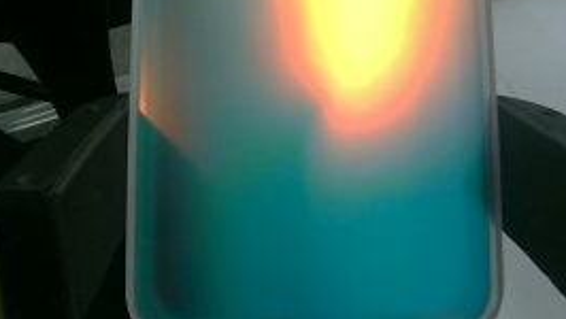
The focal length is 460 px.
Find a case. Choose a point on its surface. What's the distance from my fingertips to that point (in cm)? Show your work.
Where the fingertips would meet: at (303, 126), depth ~ 11.2 cm
Case: at (311, 94), depth ~ 8.2 cm
Ahead = object depth - fingertip depth = 8.2 - 11.2 = -3.0 cm
Right of the fingertips ~ -0.1 cm
Down from the fingertips ~ -0.7 cm
Total distance = sqrt(ahead**2 + right**2 + down**2) = sqrt((-3.0)**2 + (-0.1)**2 + (-0.7)**2) = 3.1 cm
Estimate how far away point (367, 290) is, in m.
0.079
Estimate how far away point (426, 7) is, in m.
0.084
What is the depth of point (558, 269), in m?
0.074
